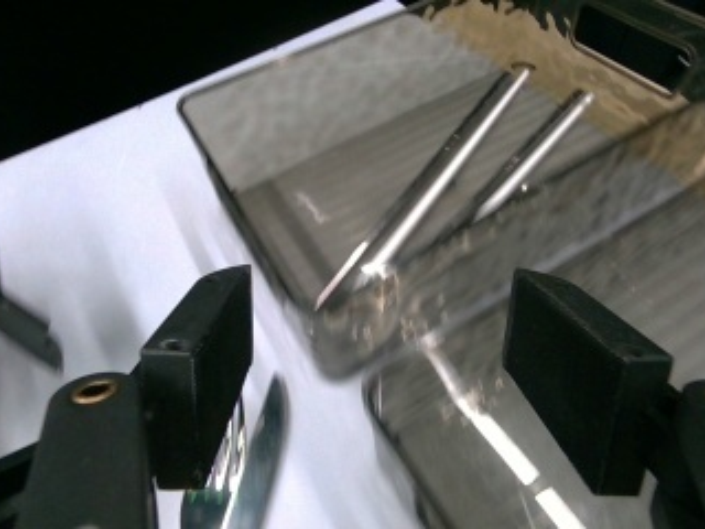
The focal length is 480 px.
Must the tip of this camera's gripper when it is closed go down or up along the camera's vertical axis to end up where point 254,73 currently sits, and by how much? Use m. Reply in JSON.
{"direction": "up", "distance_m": 0.112}

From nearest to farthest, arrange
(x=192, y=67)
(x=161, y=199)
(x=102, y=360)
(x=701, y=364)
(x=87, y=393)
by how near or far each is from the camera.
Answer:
1. (x=87, y=393)
2. (x=701, y=364)
3. (x=102, y=360)
4. (x=161, y=199)
5. (x=192, y=67)

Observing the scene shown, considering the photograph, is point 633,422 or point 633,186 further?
point 633,186

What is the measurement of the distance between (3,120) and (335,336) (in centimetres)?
65.3

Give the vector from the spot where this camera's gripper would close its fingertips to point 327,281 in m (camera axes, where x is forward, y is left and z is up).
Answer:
(0.157, 0.019, -0.003)

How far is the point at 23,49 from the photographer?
581mm

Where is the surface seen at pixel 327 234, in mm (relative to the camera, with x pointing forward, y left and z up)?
(288, 16, 18)

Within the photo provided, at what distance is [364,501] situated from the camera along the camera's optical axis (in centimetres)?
20.3

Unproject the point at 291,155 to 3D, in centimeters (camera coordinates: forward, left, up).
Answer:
(31.6, 4.1, 7.2)

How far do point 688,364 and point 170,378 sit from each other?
243 mm

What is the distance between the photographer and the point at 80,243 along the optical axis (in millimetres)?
303

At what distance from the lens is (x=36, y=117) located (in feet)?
2.091

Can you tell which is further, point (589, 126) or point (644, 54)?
point (589, 126)

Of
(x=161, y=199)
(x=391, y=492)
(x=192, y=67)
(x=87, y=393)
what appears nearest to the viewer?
(x=87, y=393)

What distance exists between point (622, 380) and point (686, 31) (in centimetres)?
27.8

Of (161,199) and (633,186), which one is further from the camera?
(161,199)

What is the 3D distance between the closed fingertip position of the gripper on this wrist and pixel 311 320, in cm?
6.6

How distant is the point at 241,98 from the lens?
26.8 cm

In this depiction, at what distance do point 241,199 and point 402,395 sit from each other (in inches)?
7.14

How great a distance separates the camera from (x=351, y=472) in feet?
0.690

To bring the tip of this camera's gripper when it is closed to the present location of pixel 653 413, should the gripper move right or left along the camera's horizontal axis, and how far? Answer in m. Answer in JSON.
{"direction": "right", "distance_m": 0.040}

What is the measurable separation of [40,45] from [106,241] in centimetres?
46.2

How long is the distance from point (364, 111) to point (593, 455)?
0.928 feet

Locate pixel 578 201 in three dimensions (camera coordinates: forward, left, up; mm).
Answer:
(231, -107, 30)

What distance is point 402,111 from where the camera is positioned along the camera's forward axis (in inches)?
13.48

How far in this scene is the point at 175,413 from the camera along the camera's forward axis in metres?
0.069

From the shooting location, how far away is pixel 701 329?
9.28 inches
